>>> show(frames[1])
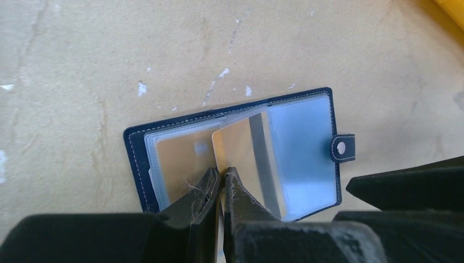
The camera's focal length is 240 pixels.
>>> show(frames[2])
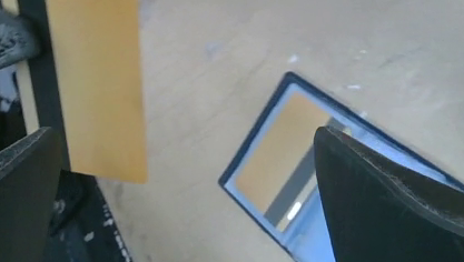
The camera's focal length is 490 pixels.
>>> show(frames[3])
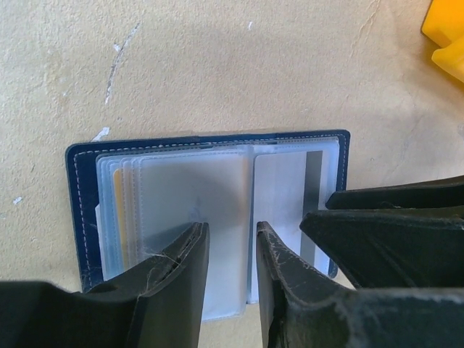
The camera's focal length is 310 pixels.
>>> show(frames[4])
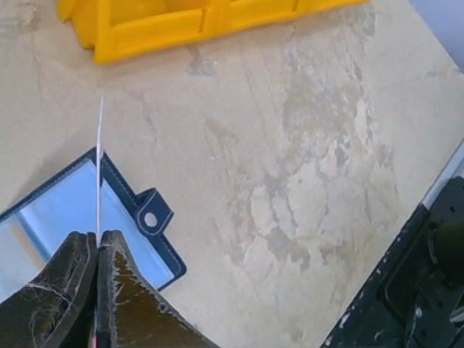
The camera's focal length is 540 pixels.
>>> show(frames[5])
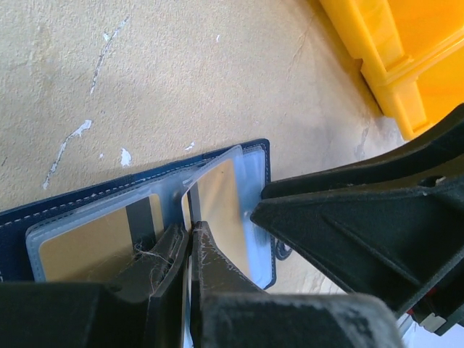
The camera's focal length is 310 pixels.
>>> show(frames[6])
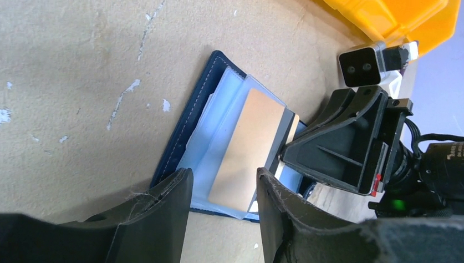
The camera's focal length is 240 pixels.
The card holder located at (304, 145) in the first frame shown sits 18.9 centimetres from the camera.
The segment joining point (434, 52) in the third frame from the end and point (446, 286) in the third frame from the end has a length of 30.6 centimetres.
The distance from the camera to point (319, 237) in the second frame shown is 32.6 centimetres.
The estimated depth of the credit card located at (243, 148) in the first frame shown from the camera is 16.4 centimetres.
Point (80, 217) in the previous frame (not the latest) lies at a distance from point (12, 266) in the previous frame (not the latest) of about 2.6 centimetres.
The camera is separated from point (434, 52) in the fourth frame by 71.8 centimetres.
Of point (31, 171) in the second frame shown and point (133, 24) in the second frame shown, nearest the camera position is point (31, 171) in the second frame shown.
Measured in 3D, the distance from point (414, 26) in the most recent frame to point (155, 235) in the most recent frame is 33.0 centimetres.
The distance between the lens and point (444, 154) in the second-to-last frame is 16.6 centimetres.
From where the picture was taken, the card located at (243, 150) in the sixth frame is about 17.5 centimetres away.
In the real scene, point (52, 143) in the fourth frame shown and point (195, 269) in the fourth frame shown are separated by 14.7 centimetres, point to point.
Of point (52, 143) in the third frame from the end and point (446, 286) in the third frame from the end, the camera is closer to point (52, 143) in the third frame from the end.
